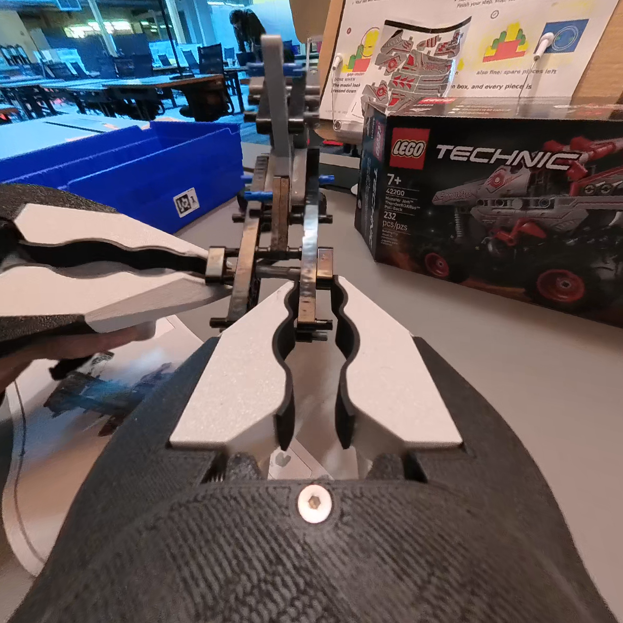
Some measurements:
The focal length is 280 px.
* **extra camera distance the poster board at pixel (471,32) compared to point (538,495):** 23 cm.
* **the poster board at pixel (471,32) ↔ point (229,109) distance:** 399 cm.
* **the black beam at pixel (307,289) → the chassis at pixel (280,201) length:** 5 cm.
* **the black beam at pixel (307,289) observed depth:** 14 cm.
